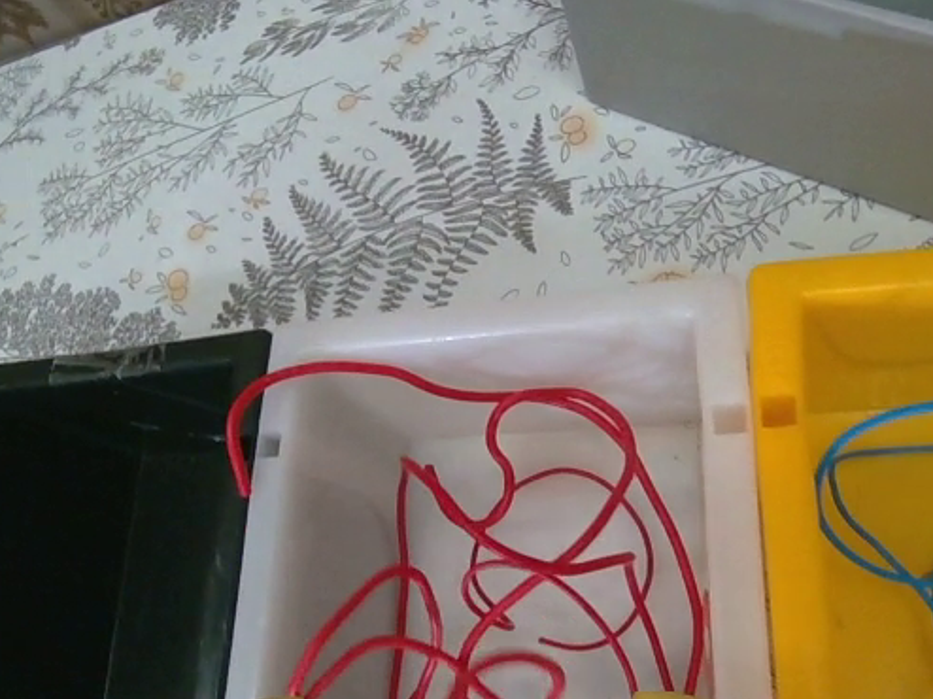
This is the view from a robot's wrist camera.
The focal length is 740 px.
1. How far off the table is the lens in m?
0.236 metres
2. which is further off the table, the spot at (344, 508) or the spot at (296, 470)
the spot at (296, 470)
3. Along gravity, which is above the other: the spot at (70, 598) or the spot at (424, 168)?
the spot at (70, 598)
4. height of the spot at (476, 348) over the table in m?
0.073 metres
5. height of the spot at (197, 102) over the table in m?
0.000 metres
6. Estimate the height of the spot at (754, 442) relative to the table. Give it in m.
0.079 metres
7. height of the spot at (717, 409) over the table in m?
0.079 metres
